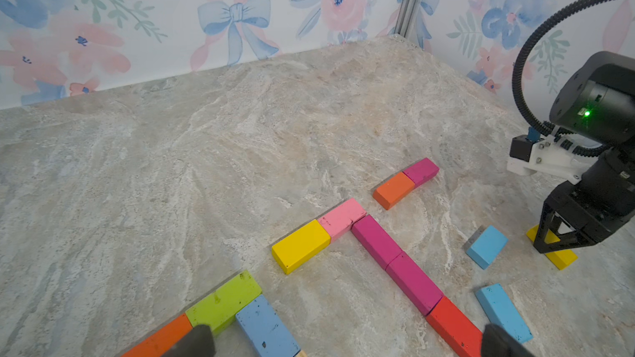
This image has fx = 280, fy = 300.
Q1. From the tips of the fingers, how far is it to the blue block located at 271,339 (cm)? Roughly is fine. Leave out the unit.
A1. 19

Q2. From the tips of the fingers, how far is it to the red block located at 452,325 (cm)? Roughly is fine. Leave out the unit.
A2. 23

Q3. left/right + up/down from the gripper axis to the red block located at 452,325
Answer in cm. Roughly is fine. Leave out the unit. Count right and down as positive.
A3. (11, 17)

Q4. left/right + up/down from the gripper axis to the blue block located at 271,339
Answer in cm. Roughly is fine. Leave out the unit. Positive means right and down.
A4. (-7, 14)

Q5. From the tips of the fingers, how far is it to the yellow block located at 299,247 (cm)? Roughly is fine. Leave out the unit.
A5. 22

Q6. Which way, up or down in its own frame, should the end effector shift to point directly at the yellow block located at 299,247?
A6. down

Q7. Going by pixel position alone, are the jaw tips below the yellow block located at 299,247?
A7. yes

